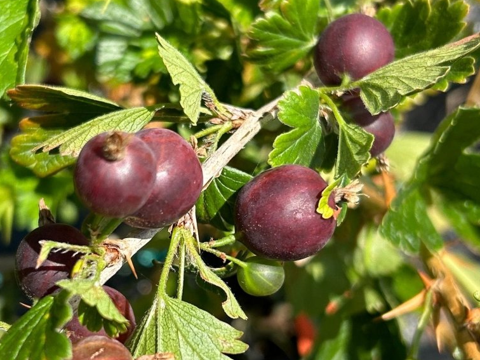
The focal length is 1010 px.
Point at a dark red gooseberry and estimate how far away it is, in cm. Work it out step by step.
Position in the image: (283, 214)
Endpoints: (239, 238), (332, 193)
Size in the image = √((332 − 239)² + (238 − 193)²) = 103 px
Physical size ≈ 1.6 cm
Depth = focal length × physical size ÷ size in the image = 1010 × 1.6 ÷ 103 = 15.7 cm
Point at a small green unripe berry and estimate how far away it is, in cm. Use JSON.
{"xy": [261, 277], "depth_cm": 16.9}
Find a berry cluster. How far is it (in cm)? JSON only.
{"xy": [174, 190], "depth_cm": 14.8}
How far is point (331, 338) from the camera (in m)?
0.247
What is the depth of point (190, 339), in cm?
16.3
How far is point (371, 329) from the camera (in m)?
0.243
